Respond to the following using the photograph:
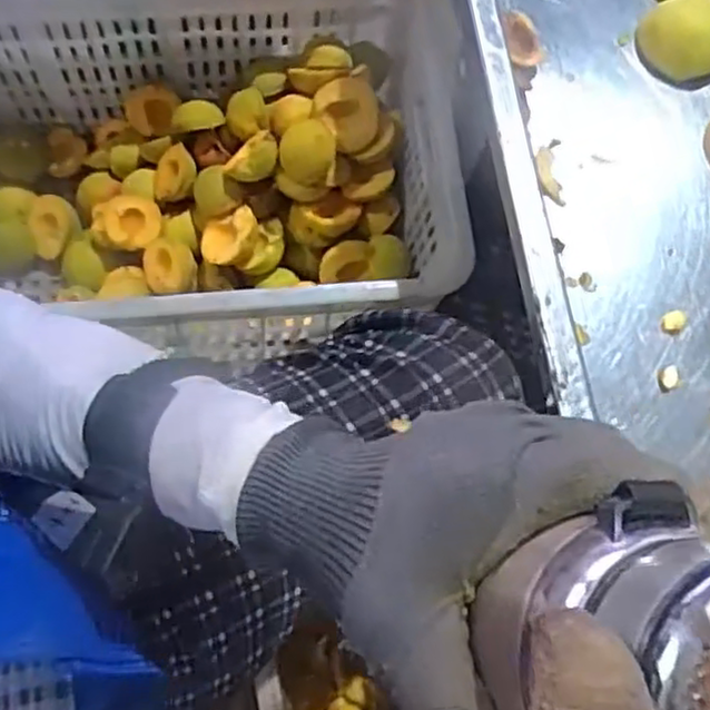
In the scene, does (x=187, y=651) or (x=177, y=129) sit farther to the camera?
(x=177, y=129)

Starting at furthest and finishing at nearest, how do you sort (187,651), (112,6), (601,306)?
(112,6) → (601,306) → (187,651)

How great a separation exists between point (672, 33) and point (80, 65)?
58.2 centimetres

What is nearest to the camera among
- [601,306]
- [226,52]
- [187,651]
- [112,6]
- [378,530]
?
[378,530]

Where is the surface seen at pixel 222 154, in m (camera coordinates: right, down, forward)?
(-0.147, -0.222, 0.825)

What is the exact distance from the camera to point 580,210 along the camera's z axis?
0.546 meters

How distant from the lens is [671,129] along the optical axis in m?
0.566

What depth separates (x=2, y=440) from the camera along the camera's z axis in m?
0.347

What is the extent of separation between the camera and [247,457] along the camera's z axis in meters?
0.291

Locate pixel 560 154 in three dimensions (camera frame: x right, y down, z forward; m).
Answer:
(0.146, -0.144, 0.550)

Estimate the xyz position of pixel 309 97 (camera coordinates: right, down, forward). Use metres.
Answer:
(-0.047, -0.266, 0.772)

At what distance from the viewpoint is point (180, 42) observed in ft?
2.592

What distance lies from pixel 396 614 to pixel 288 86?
2.182 ft

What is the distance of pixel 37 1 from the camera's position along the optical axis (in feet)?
2.311

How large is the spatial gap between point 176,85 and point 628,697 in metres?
0.815

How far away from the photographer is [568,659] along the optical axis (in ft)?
0.554

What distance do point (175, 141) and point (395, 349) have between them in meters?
0.474

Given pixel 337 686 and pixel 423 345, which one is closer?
pixel 423 345

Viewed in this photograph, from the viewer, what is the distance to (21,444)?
346 mm

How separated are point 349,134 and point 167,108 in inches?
8.33

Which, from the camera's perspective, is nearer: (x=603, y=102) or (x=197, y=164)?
(x=603, y=102)

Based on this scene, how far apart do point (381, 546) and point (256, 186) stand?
62.5cm

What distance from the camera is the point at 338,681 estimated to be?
2.446 ft
